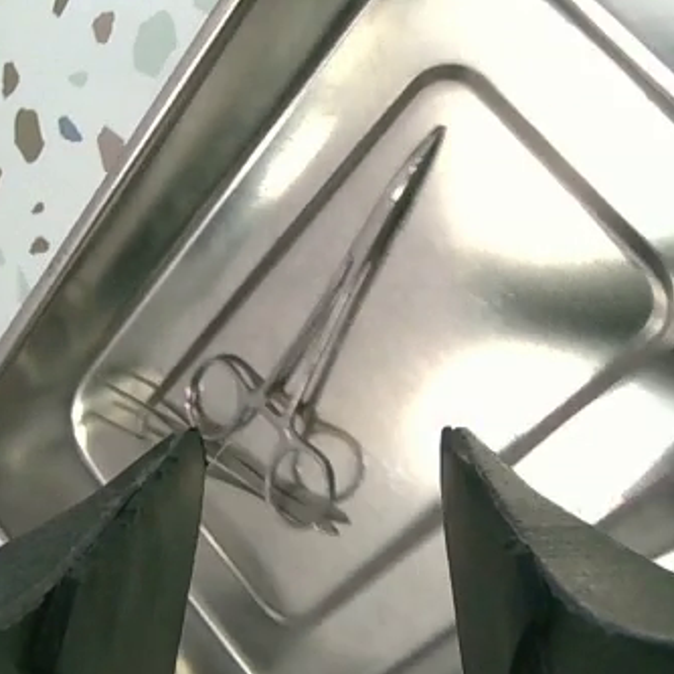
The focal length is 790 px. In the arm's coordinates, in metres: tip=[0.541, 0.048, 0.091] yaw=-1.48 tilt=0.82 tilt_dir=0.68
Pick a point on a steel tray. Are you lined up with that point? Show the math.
Steel tray: pixel (600, 296)
Where the gripper would land if lowered vertically: (477, 355)
Error right in the picture: about 0.031 m
Error up in the picture: about 0.019 m
Picture right, in the arm's axes = (cos(yaw), sin(yaw)) = (cos(-1.48), sin(-1.48)) = (0.091, -0.996)
Picture up, in the arm's axes = (-sin(yaw), cos(yaw)) = (0.996, 0.091)
Move = error right * picture right + error up * picture up = 0.031 * (0.091, -0.996) + 0.019 * (0.996, 0.091) = (0.022, -0.029) m
Goal = tip + move = (0.541, 0.048) + (0.022, -0.029) = (0.563, 0.019) m
Distance to move = sqrt(0.022^2 + (-0.029)^2) = 0.036 m
Lined up (within 0.02 m)? 0.036 >= 0.02, so no
